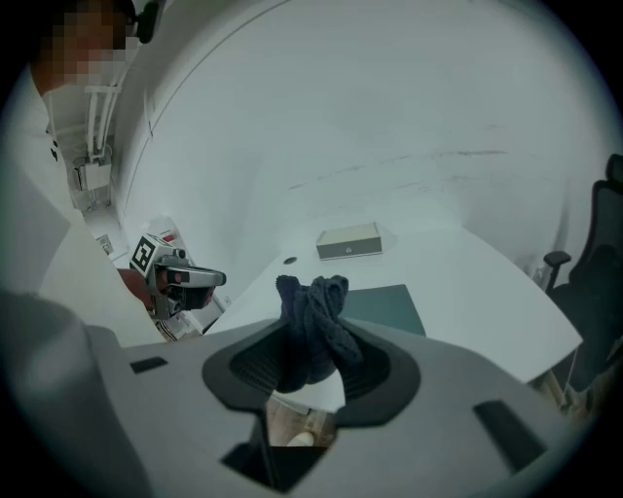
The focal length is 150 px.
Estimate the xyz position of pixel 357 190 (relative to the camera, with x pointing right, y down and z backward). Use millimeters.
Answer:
(174, -222, -529)

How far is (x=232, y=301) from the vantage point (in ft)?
3.678

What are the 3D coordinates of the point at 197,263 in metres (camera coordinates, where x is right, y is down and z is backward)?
(-0.985, 0.130, -1.073)

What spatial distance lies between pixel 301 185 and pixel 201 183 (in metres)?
0.657

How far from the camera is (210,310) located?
112.0 centimetres

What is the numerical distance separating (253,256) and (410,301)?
2.580 feet

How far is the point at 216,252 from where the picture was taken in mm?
922

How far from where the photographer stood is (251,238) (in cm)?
77.5

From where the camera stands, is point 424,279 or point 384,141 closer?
point 424,279

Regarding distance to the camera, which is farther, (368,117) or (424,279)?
(368,117)

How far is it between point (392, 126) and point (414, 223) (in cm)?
36.9

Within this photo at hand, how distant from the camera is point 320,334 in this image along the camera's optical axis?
0.088 m

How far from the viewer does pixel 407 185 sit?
0.463 metres

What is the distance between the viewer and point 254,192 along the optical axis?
655 mm

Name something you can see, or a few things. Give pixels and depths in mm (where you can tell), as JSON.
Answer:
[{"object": "notebook", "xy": [384, 301], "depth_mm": 285}, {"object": "dark cloth", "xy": [312, 311]}]

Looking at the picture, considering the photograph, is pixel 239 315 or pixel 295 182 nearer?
pixel 239 315

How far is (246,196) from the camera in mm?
678

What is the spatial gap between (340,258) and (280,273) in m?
0.233
